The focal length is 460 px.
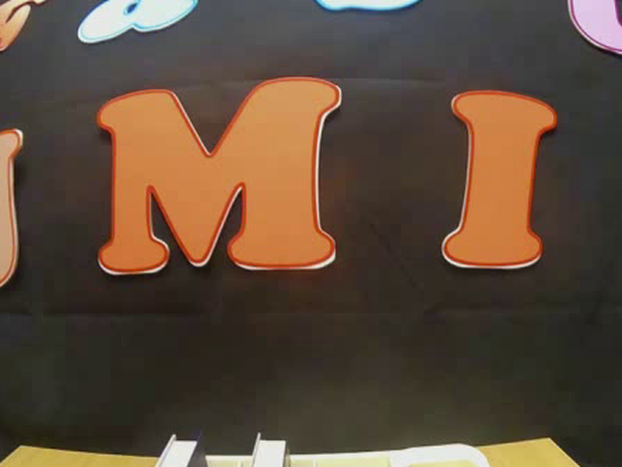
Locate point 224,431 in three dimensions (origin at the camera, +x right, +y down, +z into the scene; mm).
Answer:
(-166, 379, 709)

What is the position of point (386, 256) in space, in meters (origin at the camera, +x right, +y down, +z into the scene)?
(0.117, 0.040, 0.695)

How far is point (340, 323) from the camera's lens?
27.27 inches

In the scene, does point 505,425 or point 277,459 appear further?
point 505,425

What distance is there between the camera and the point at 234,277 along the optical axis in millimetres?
690

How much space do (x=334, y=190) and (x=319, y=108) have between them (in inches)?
6.02

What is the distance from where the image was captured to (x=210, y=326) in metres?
0.695

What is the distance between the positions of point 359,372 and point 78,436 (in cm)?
58.5

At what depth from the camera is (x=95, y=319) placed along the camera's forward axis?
2.288ft

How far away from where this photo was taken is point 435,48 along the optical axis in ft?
2.290

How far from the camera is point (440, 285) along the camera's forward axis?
2.284 ft

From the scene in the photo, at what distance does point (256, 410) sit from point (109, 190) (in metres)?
0.484

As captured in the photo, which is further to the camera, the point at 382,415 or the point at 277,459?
the point at 382,415

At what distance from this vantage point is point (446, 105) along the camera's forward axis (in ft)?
2.282

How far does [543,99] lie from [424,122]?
22.6 centimetres

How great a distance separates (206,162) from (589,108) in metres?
0.663

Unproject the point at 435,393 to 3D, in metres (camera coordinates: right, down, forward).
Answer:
(0.209, 0.307, 0.697)

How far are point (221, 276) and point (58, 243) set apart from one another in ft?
1.021

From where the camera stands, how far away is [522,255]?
0.693 meters

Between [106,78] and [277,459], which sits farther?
[106,78]

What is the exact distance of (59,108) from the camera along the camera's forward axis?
709 mm
